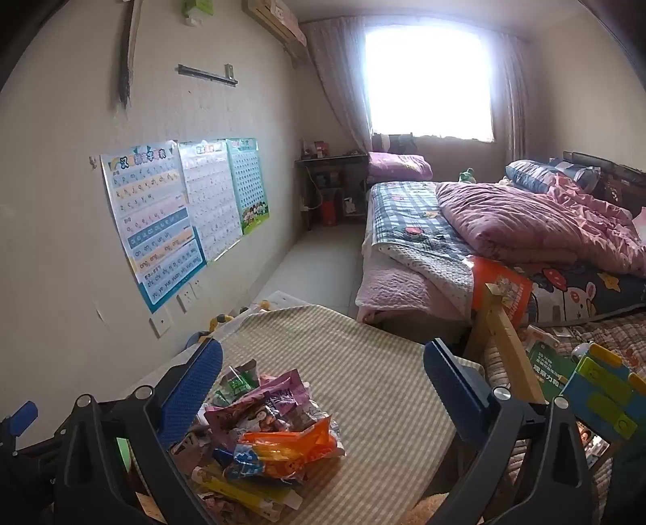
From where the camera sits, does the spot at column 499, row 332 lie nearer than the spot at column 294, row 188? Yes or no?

Yes

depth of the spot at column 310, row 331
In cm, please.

52.2

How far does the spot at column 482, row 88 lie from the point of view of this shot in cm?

175.1

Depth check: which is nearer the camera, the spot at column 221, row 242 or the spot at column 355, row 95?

spot at column 221, row 242

